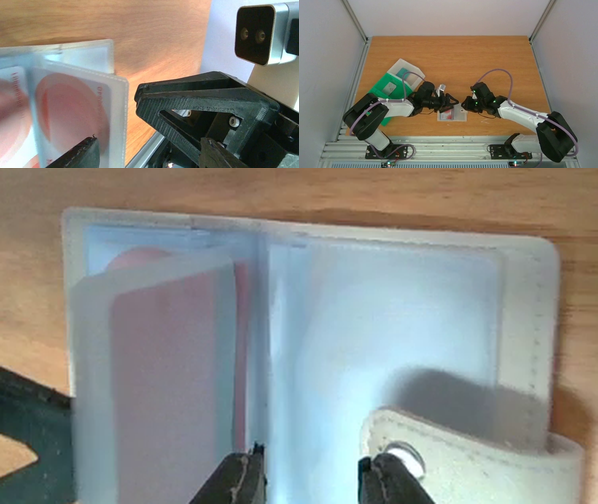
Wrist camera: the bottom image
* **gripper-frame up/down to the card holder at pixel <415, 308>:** up 0.3 cm
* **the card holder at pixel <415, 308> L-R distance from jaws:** right 2.3 cm
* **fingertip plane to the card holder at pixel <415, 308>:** 5.0 cm
